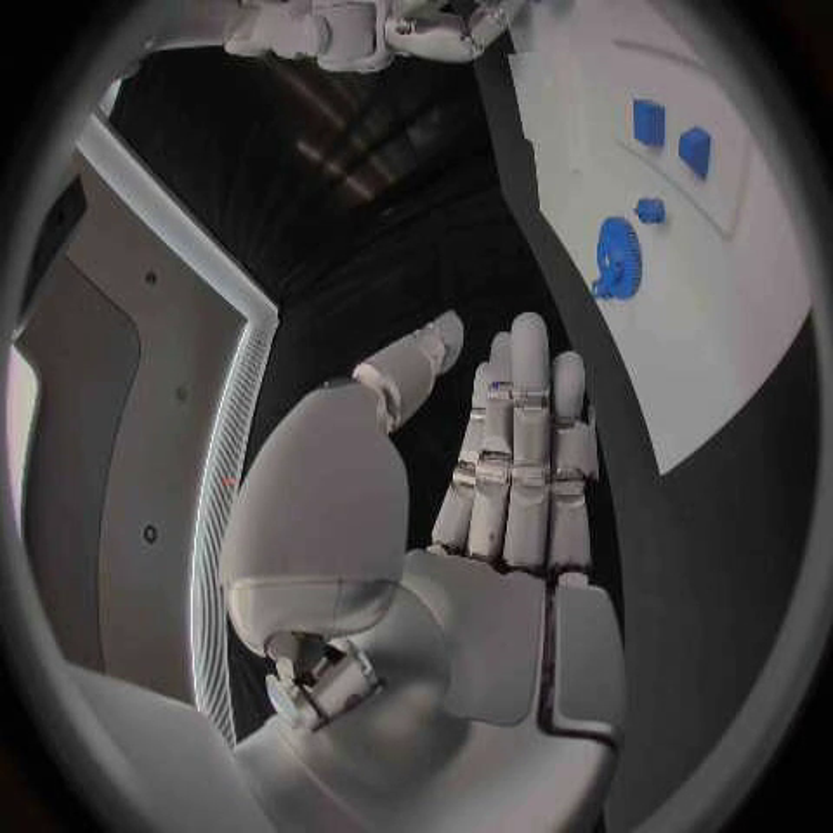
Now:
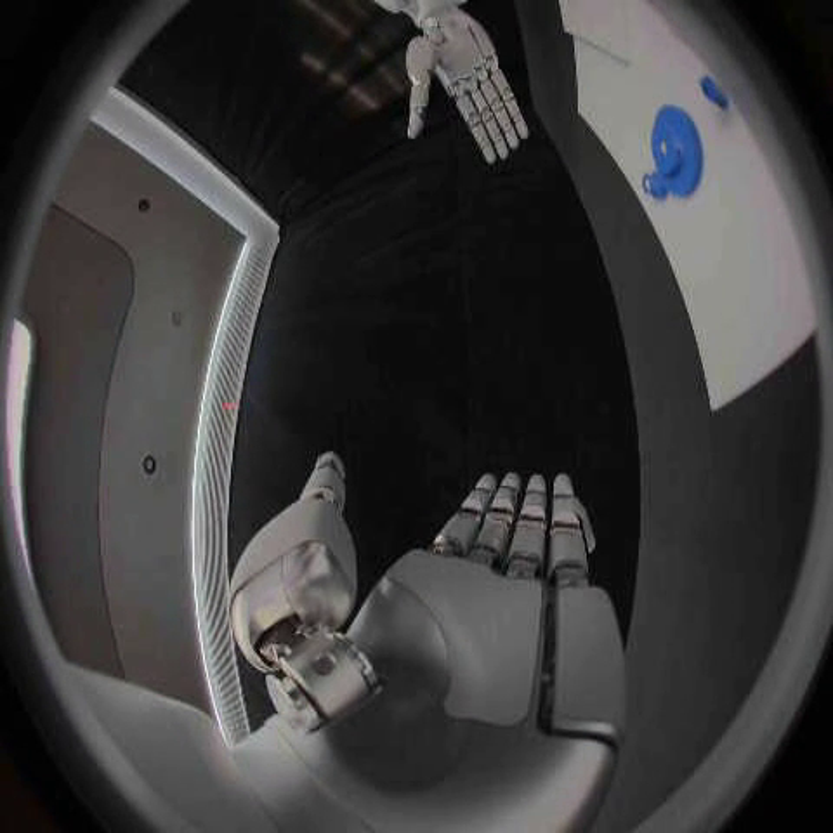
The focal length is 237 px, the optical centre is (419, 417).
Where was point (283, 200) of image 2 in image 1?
[283, 284]
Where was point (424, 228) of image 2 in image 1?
[412, 318]
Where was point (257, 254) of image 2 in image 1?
[258, 336]
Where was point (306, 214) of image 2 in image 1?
[303, 300]
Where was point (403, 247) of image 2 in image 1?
[394, 337]
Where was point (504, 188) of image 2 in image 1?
[482, 274]
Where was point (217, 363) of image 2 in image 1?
[218, 440]
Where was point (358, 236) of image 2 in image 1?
[352, 326]
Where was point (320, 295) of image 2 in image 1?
[318, 382]
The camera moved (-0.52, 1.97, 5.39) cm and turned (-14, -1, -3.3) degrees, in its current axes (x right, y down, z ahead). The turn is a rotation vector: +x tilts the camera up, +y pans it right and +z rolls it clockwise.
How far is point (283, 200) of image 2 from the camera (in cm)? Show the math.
In image 1: (283, 284)
Lens distortion: too large to triangulate
Depth by eye ≈ 121.9 cm
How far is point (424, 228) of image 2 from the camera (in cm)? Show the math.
In image 1: (412, 318)
Lens distortion: too large to triangulate
Depth by eye ≈ 75.4 cm
